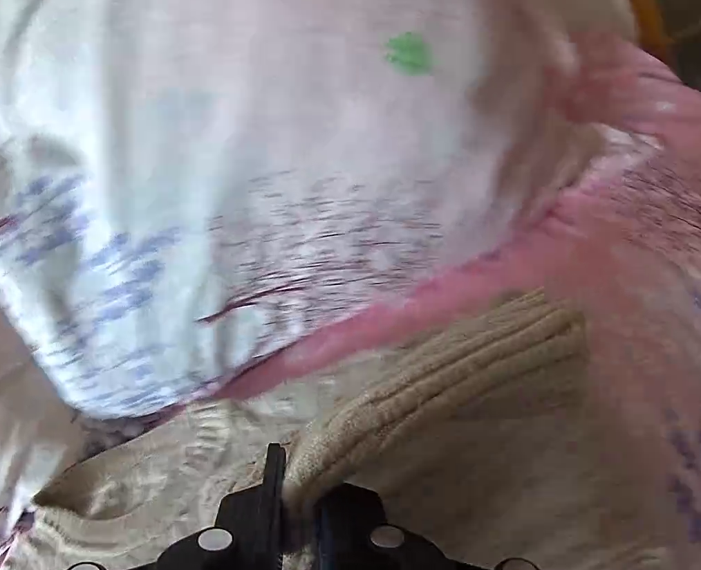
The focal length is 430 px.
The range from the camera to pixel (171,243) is 8.0 inches.
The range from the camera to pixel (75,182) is 7.7 inches.
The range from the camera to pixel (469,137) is 7.7 inches.
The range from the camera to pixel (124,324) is 8.7 inches.
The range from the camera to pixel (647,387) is 5.7 inches.
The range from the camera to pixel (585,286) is 7.8 inches.
